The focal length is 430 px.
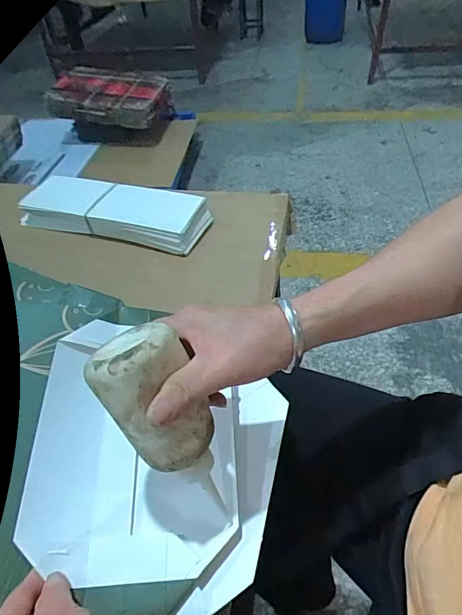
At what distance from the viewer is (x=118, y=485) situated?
14.02 inches

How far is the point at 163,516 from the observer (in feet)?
1.137

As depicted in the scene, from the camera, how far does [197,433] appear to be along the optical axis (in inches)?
11.42

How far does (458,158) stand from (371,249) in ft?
3.235

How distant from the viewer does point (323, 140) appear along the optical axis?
2337 mm

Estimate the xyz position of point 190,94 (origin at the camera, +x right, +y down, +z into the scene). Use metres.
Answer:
(-0.238, -1.260, 2.543)

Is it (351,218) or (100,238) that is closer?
(100,238)

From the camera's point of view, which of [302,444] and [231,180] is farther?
[231,180]

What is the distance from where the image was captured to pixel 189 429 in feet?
0.941

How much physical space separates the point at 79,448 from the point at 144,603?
0.419 feet

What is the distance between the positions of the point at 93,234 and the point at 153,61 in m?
2.301

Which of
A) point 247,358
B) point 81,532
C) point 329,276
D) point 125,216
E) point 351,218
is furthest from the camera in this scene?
point 351,218

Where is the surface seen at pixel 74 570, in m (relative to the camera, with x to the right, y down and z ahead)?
(-0.115, 0.193, 0.316)

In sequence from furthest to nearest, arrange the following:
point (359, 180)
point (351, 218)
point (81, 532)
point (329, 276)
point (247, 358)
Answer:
point (359, 180), point (351, 218), point (329, 276), point (81, 532), point (247, 358)

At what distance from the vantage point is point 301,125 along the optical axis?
2.431 metres

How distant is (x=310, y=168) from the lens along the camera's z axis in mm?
2168

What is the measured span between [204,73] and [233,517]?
2777 millimetres

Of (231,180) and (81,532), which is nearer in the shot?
(81,532)

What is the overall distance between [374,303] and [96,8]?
8.181 feet

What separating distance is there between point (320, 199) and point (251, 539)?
6.050 ft

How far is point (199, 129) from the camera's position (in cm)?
217.5

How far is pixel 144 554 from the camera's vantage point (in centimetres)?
32.7

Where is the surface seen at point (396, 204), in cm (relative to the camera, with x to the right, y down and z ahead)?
(76.4, -47.7, 199.2)
